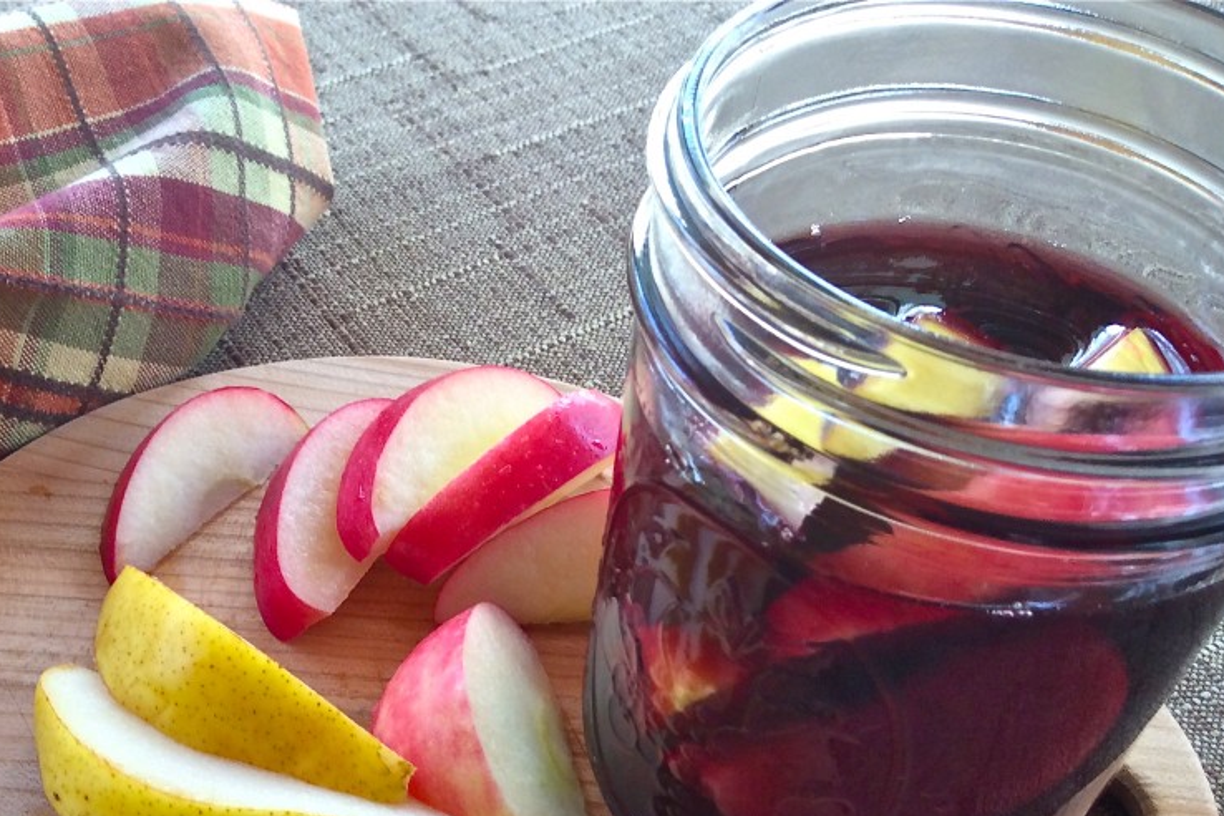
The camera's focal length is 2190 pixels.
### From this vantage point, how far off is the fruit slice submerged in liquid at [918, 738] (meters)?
It's roughly 0.292 meters from the lens.

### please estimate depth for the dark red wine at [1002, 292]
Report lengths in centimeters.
31.1 centimeters, roughly.

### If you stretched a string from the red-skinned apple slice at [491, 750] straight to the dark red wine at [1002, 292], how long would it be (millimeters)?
roughly 104 millimeters

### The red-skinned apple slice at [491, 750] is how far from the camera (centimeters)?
Its depth is about 34.6 centimeters.

